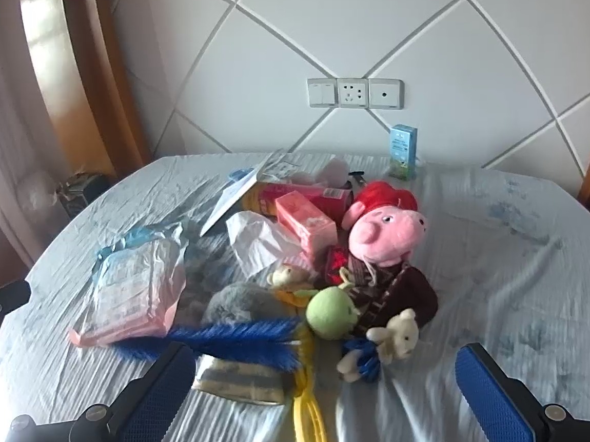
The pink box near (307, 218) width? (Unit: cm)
The pink box near (307, 218): about 5.4 cm.
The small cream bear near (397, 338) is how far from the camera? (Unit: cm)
I'd say 35.5 cm.
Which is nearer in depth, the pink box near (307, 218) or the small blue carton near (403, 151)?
That's the pink box.
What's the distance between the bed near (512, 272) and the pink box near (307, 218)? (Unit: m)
It's about 0.353 m.
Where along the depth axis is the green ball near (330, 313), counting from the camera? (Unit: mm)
Depth: 379 mm.
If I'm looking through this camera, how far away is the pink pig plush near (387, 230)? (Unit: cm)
That's 41.6 cm.
